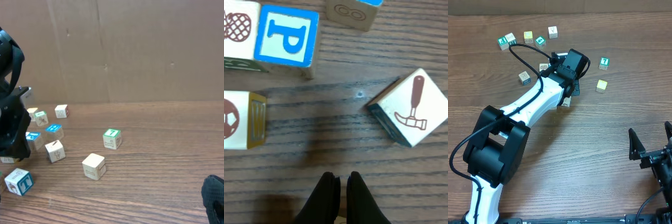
The arm's lateral step to align the jaws with the blocks at (94, 167) is 0.02 m left.
The along-axis distance from the fingertips to the blocks at (94, 167) works out to 0.20 m.
